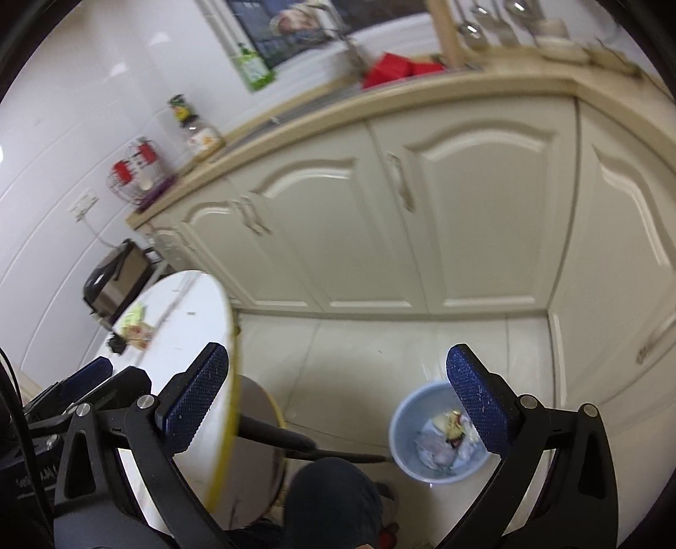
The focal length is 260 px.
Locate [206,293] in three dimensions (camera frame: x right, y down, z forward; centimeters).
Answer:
(-17.7, 3.0, 33.0)

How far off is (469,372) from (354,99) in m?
0.507

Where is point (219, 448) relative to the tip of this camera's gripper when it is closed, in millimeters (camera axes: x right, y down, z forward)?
(-96, 109, 34)

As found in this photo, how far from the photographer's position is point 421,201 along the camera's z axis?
539 millimetres

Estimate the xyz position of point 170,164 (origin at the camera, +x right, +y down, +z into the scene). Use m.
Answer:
(-0.874, -0.572, 1.101)

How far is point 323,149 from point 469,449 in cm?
86.6

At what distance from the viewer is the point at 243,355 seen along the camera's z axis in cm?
119.0

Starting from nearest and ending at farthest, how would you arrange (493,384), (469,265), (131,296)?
(493,384) < (469,265) < (131,296)

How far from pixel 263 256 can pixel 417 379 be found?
67.7cm

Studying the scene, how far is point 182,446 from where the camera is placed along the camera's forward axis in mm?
60

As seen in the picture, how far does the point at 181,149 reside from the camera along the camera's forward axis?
106.6 centimetres

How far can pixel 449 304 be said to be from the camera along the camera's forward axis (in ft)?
2.562

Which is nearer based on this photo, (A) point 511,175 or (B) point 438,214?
(A) point 511,175

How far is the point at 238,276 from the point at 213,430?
933mm

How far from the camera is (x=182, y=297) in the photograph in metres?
0.359

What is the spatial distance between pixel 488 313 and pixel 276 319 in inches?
37.36

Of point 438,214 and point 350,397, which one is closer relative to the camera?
point 438,214

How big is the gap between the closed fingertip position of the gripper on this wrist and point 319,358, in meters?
0.940

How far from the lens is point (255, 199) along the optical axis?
0.675 metres

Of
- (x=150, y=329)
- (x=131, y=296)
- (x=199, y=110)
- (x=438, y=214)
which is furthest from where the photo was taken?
(x=199, y=110)

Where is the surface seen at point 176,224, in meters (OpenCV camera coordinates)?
(-0.628, -0.186, 0.889)

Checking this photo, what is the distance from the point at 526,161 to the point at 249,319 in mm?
1353

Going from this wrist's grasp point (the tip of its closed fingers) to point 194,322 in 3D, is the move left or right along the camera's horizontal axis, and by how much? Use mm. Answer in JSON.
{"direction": "left", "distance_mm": 181}

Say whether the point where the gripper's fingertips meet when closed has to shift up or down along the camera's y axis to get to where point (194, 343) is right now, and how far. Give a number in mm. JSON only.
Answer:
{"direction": "down", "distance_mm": 47}

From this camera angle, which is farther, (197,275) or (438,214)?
(438,214)

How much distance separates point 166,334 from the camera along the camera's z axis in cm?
31.0

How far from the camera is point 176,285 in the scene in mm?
400
